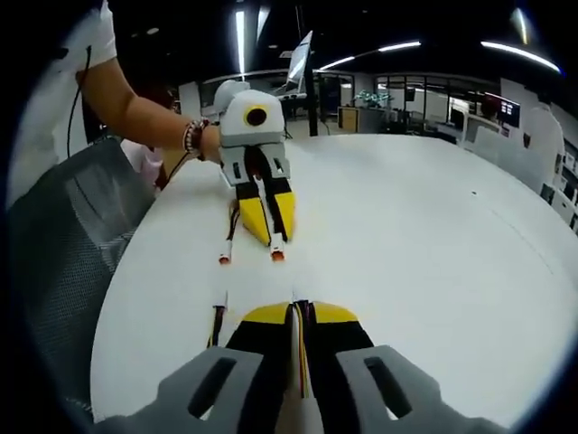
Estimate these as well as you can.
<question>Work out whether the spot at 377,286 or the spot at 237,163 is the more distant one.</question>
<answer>spot at 237,163</answer>
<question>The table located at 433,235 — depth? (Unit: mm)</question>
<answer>172</answer>
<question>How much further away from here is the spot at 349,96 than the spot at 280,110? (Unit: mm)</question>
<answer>4414</answer>
